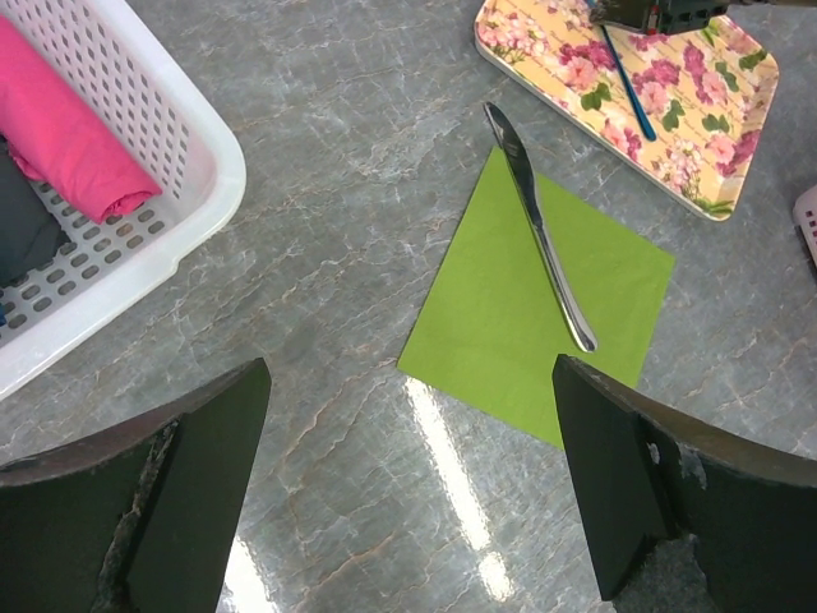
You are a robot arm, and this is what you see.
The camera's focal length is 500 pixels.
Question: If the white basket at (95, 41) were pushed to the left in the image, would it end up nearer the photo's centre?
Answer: No.

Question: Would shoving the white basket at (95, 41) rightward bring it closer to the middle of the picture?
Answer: Yes.

